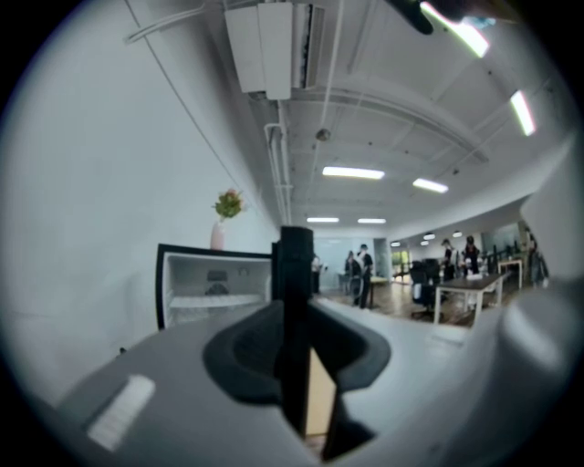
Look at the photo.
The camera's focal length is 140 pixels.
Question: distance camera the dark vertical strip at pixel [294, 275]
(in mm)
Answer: About 106 millimetres.

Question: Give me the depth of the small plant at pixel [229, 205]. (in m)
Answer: About 0.560 metres.

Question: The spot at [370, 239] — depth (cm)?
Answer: About 506.6 centimetres.

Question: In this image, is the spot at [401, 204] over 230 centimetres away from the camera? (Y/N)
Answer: Y.

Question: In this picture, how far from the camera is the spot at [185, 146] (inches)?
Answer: About 27.2 inches.

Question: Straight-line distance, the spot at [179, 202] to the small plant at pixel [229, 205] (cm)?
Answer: About 47.6 centimetres.

